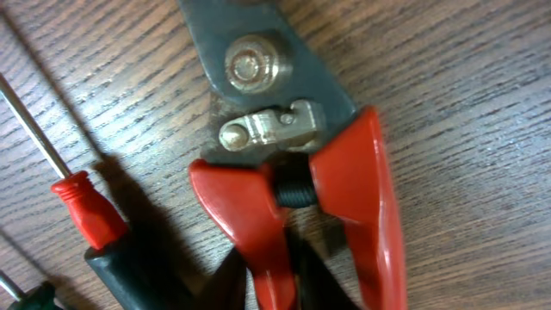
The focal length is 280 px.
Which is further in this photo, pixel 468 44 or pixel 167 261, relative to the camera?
pixel 167 261

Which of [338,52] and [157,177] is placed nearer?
[338,52]

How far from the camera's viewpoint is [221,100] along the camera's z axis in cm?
6.9

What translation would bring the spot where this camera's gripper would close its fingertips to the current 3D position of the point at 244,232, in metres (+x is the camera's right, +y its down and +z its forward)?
(-0.007, -0.014, -0.020)

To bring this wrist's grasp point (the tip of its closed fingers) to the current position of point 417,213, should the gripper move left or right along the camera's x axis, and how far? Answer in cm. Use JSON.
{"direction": "right", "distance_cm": 4.5}

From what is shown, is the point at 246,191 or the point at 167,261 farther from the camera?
the point at 167,261

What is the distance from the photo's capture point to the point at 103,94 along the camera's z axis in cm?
8.1

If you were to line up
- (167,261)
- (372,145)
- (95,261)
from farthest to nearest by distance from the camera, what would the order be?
(167,261) → (95,261) → (372,145)

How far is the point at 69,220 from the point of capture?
0.102m

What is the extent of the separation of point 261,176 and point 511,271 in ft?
0.291

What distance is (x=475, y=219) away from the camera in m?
0.084

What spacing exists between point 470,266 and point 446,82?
0.206ft

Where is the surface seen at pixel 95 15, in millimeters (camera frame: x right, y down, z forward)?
(-47, -37, 73)

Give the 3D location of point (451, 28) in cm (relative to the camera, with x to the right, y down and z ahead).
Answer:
(4.2, -3.0, 6.6)

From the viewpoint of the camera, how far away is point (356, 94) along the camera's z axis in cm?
7.3

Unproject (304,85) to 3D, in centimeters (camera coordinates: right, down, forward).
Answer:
(0.7, -1.6, 6.4)

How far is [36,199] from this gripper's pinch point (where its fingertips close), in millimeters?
87

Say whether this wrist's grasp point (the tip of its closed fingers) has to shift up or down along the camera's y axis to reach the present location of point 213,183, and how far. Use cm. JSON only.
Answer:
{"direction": "up", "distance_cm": 2.7}

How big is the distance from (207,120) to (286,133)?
0.089ft

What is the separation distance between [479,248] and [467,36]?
0.065 metres

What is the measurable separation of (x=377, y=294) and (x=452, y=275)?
1.63 inches

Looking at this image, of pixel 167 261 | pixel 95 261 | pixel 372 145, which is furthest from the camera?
pixel 167 261

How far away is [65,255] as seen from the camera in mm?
110

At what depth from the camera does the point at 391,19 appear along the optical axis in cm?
6.6

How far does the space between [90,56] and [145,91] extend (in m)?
0.018

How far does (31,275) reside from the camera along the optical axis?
0.117 m

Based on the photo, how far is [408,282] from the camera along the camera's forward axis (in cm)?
9.7
